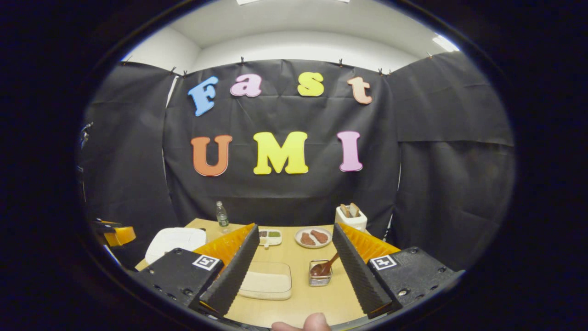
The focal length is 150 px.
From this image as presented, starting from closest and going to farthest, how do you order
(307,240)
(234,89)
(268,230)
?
(307,240), (268,230), (234,89)

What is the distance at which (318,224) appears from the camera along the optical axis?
3.153 feet

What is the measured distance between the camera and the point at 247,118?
2.984 feet

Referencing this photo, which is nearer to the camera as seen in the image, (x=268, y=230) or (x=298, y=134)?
(x=268, y=230)

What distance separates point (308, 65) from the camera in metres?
0.94

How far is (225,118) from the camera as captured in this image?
2.885 feet

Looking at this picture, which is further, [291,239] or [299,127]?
[299,127]

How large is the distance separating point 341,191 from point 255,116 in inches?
32.57

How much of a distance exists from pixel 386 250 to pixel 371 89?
139.8cm

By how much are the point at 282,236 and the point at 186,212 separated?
28.18 inches

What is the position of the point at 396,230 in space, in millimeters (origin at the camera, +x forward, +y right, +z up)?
(920, 841, -583)

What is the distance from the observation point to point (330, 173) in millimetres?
961

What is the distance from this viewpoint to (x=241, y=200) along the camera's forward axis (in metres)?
0.91

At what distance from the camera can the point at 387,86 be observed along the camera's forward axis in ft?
3.29

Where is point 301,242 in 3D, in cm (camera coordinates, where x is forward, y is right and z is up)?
(66.3, 3.1, -42.5)

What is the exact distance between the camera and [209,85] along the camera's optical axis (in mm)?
816

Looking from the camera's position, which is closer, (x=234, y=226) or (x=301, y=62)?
(x=234, y=226)

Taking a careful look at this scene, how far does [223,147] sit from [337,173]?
793mm

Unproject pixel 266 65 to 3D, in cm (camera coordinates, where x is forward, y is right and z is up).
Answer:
(89.8, -23.2, 94.1)

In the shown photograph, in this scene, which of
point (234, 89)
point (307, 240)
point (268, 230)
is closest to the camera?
point (307, 240)

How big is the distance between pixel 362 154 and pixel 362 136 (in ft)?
0.49

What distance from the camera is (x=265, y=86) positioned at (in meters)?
0.91

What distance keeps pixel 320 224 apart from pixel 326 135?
0.70 metres
